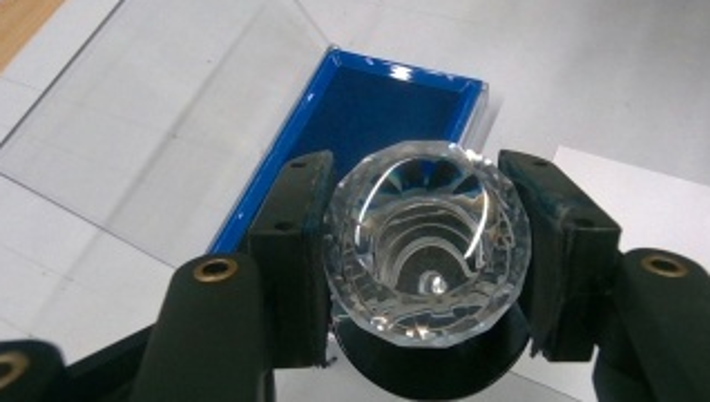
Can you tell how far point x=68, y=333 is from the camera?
Roughly 23.3 cm

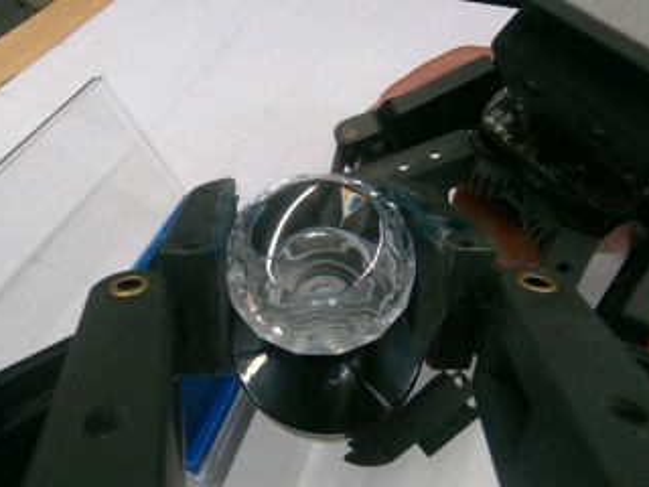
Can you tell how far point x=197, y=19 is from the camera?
Roughly 41.6 cm

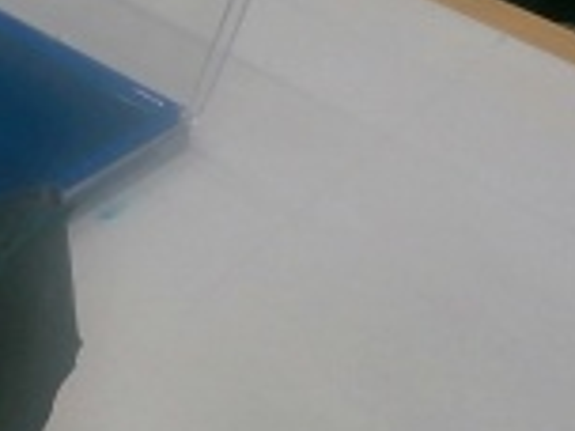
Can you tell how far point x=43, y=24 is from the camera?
Roughly 33.7 cm

